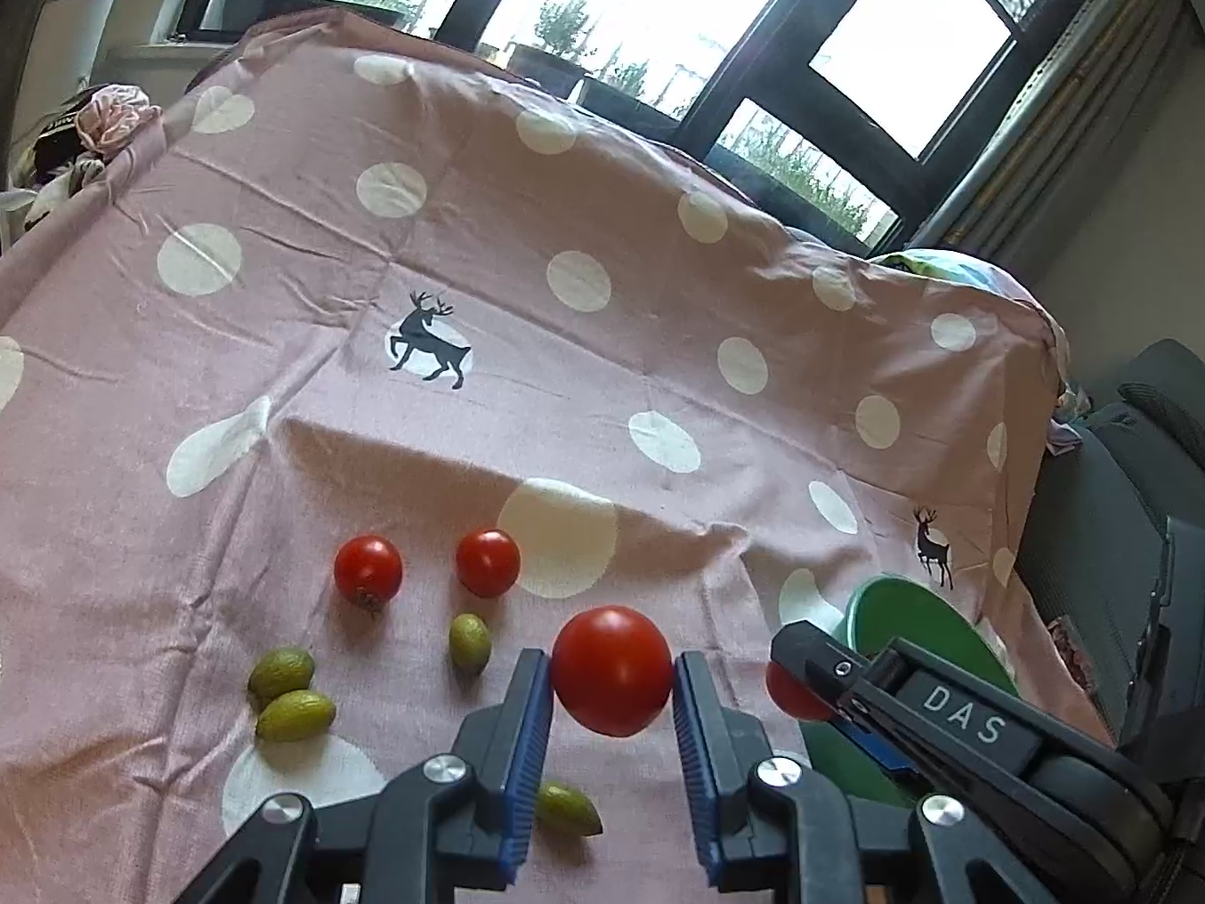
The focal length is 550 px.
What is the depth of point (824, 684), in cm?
14.7
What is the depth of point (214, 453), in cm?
20.7
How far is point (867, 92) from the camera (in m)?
0.902
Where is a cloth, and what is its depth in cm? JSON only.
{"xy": [529, 304], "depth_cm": 43.4}
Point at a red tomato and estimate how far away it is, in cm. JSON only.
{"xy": [610, 671], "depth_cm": 10.9}
